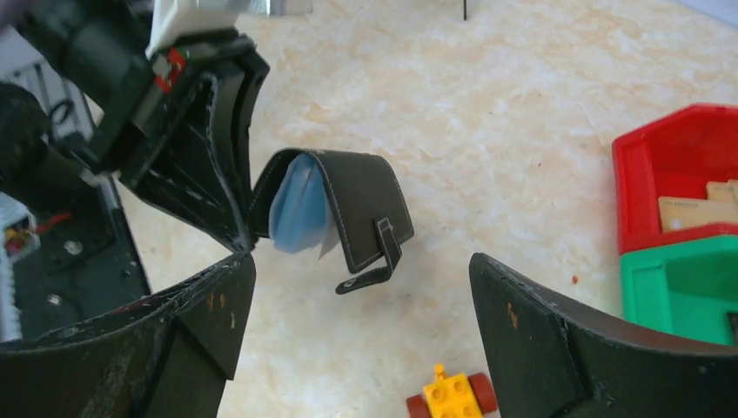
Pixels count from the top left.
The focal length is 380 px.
Q1. After a vertical cut through the gripper's center, which piece, right or left, should I keep to hold on to the yellow toy brick car at 448,396?
A1. right

Q2. Of the gripper's right or left sides in the wrist camera view, which one lacks the yellow toy brick car at 448,396?
A2. left

